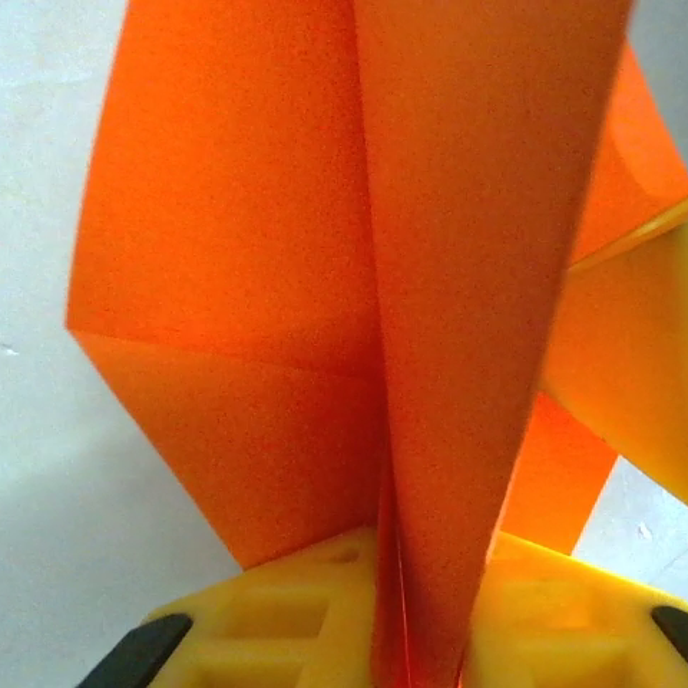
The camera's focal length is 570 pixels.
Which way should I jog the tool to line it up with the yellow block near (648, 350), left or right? right
